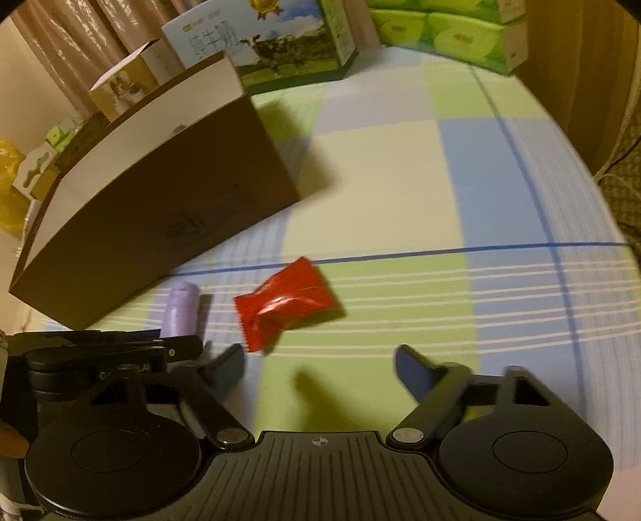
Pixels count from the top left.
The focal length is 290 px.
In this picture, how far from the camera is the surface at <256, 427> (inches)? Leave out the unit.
7.2
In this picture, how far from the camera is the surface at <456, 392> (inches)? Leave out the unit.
2.9
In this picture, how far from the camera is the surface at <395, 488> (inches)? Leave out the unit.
1.7
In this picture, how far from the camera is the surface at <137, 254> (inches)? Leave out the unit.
9.7
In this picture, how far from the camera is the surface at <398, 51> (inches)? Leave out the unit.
15.5
